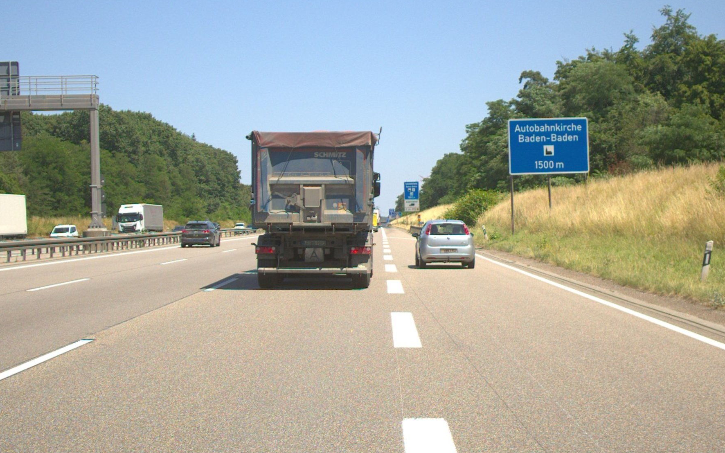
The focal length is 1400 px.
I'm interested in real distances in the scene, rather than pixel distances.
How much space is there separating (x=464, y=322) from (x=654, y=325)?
2.73 meters

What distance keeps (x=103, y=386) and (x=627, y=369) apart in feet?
17.5

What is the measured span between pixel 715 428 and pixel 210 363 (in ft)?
20.2

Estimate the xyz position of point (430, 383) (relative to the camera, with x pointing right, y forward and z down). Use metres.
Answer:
(0.63, 13.08, 1.45)

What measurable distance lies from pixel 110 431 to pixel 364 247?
1886cm

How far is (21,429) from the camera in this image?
10.1m

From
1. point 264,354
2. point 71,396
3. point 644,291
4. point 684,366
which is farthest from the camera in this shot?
point 644,291

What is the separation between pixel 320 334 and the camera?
18.7 meters

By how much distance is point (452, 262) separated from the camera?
134 ft

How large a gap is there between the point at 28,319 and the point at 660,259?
1743 centimetres

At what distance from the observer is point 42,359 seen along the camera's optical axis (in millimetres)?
15114

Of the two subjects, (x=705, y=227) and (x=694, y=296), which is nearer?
(x=694, y=296)

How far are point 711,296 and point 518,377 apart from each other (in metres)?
11.4

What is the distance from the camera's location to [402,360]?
50.0 feet

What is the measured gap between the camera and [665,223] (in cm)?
3937

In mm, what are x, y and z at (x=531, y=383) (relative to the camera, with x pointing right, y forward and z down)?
(1574, 13100, 1456)

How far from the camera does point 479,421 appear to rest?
10.6 metres

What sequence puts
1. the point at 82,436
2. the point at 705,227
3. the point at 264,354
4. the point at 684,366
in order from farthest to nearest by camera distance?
the point at 705,227
the point at 264,354
the point at 684,366
the point at 82,436

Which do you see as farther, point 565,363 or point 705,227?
point 705,227

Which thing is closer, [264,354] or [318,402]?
[318,402]

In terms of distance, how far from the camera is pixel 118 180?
71.6 metres

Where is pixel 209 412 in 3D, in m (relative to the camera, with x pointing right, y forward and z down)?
(-1.20, 10.96, 1.45)

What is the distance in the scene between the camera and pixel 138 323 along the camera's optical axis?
66.0 feet
